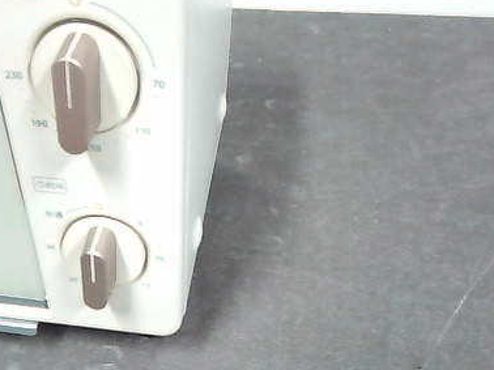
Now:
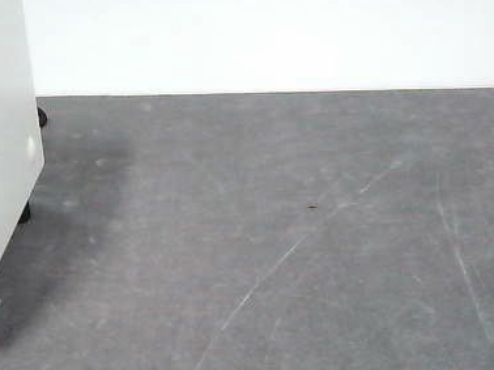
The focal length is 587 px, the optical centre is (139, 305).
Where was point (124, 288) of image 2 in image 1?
[319, 278]
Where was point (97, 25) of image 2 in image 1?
out of view
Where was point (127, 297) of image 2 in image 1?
[323, 290]
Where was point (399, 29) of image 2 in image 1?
out of view
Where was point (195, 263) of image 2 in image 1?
[396, 252]
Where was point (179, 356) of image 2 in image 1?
out of view
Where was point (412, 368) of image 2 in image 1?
out of view
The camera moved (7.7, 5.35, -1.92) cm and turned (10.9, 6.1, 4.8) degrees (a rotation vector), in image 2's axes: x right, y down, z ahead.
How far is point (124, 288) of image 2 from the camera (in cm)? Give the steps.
Match in image 1: (319, 278)
Lens distortion: small
Corrected for the turn = (319, 278) rotated by (-10.9, -6.1, -4.8) degrees = (255, 377)
Parallax in x = 255 - 124 = 131 px
Pixels from centre = 255 - 139 = 116 px
Depth = (focal length * move right - pixels from centre * move ahead) / parallax = (587 * 7.7 - 116 * (-1.92)) / 131 = (4519.9 - (-222.72)) / 131 = 4742.62 / 131 = 36.2 cm
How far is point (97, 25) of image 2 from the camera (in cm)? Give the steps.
Match in image 1: out of view, so can't triangulate
Depth: about 63.7 cm
